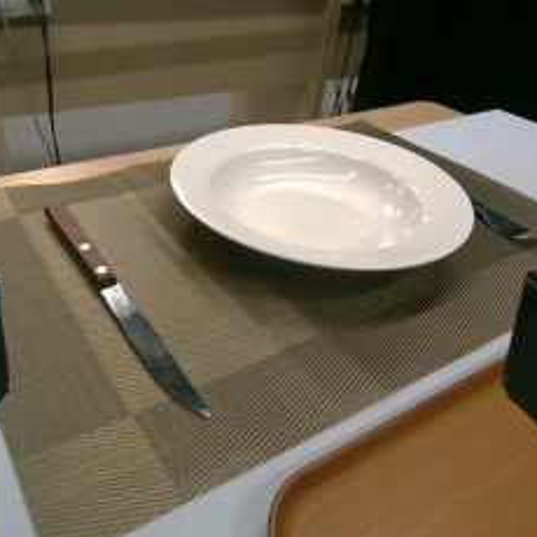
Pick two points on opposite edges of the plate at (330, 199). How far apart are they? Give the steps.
Physical span ~ 20.7 cm
Edges: (170, 172), (472, 222)
Apparent span = sqrt((472 - 170)**2 + (222 - 172)**2) = 306 px
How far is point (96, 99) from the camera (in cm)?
151.5
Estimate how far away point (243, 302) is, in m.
0.31
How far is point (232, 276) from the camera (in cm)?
33.2
